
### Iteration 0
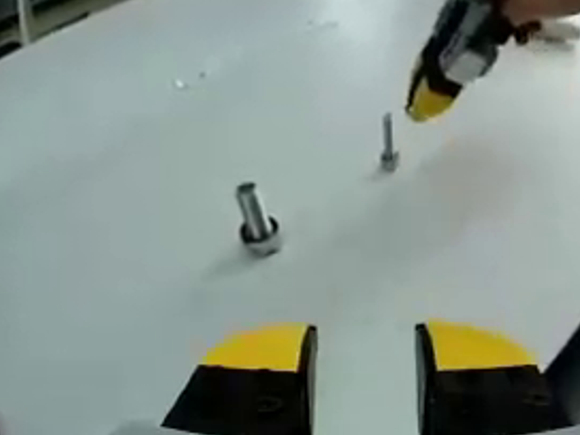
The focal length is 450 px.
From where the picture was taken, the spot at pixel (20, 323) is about 376 mm away.
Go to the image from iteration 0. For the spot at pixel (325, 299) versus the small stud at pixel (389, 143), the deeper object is the small stud at pixel (389, 143).
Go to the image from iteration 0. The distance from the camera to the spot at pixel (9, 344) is 359 mm.

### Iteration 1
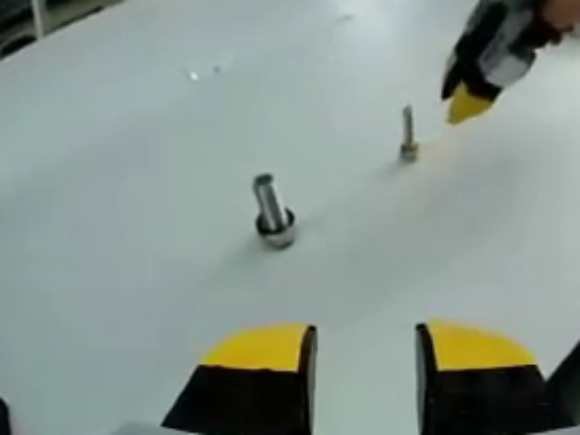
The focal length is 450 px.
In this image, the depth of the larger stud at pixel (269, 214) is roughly 373 mm.
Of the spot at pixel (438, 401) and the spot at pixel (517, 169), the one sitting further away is the spot at pixel (517, 169).
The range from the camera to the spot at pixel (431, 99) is 499 mm.
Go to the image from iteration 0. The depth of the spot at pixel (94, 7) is 3554 mm.
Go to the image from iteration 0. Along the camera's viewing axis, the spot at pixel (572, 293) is 304 mm out.
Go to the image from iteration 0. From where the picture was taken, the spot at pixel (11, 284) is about 412 mm away.
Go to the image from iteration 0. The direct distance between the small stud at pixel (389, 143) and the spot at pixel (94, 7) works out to 4075 mm.
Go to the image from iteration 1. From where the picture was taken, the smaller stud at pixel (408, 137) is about 421 mm away.
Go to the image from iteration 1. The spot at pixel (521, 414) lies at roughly 65 mm from the camera.
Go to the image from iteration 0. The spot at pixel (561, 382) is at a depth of 265 mm.
